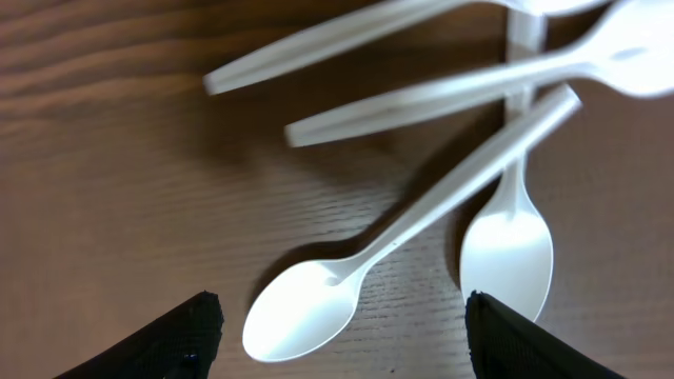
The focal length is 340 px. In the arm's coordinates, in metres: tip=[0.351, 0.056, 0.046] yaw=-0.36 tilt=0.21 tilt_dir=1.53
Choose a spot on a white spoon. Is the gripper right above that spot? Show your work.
White spoon: at (302, 310)
Going straight down, the gripper lands at: (345, 233)
Gap right in the picture: about -0.018 m
Gap up in the picture: about -0.034 m
Picture right, in the arm's axes = (cos(yaw), sin(yaw)) = (cos(-0.36), sin(-0.36)) = (0.936, -0.352)
Picture up, in the arm's axes = (-sin(yaw), cos(yaw)) = (0.352, 0.936)
Move = gap right * picture right + gap up * picture up = -0.018 * (0.936, -0.352) + (-0.034) * (0.352, 0.936) = (-0.029, -0.025) m
Target = tip + move = (0.351, 0.056) + (-0.029, -0.025) = (0.322, 0.031) m
Length of the move = sqrt((-0.029)^2 + (-0.025)^2) = 0.038 m
Lined up (within 0.02 m)? 0.038 >= 0.02, so no
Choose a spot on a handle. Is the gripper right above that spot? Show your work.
Handle: at (518, 137)
Going straight down, the gripper lands at: (345, 233)
Gap right in the picture: about 0.063 m
Gap up in the picture: about 0.044 m
Picture right, in the arm's axes = (cos(yaw), sin(yaw)) = (cos(-0.36), sin(-0.36)) = (0.936, -0.352)
Picture up, in the arm's axes = (-sin(yaw), cos(yaw)) = (0.352, 0.936)
Move = gap right * picture right + gap up * picture up = 0.063 * (0.936, -0.352) + 0.044 * (0.352, 0.936) = (0.074, 0.019) m
Target = tip + move = (0.351, 0.056) + (0.074, 0.019) = (0.425, 0.075) m
Length of the move = sqrt(0.074^2 + 0.019^2) = 0.076 m
Lined up (within 0.02 m)? 0.076 >= 0.02, so no
